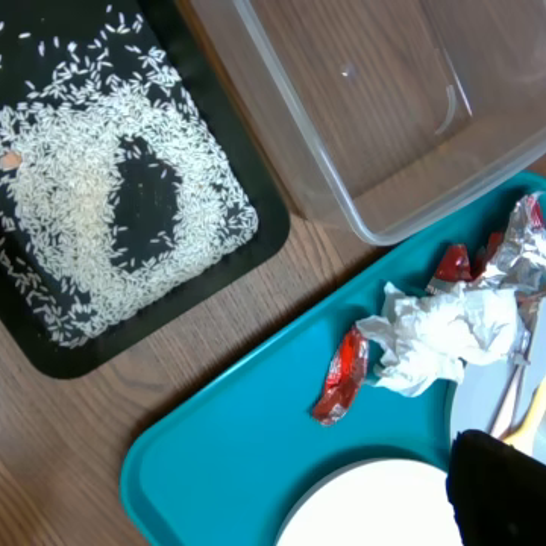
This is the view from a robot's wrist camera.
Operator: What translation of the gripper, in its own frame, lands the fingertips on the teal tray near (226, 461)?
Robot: right 0.3 in; down 8.5 in; forward 7.9 in
